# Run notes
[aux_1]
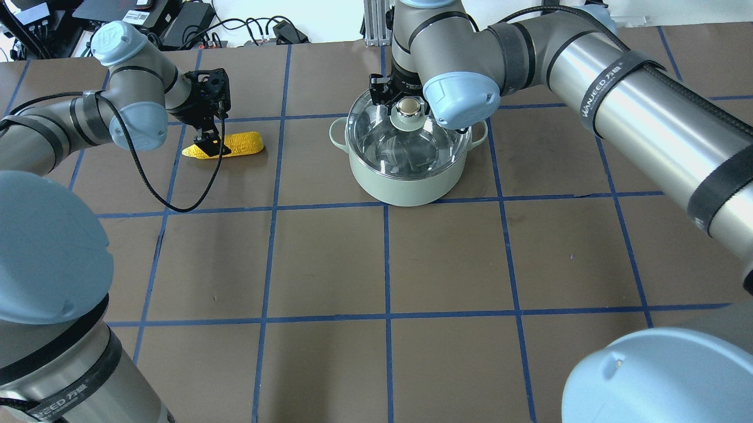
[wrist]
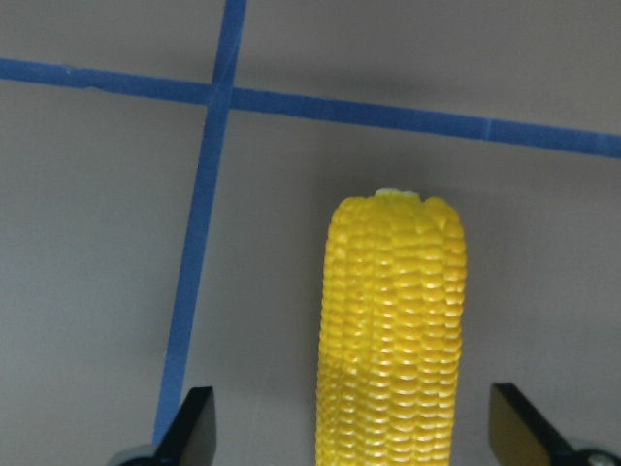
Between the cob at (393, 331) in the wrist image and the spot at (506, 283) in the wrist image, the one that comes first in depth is the cob at (393, 331) in the wrist image.
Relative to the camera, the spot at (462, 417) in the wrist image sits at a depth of 0.186 meters.
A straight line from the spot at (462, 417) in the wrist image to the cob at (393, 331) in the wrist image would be 0.072 meters long.
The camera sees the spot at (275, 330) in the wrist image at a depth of 0.193 meters.
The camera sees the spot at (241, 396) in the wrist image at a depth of 0.193 meters.
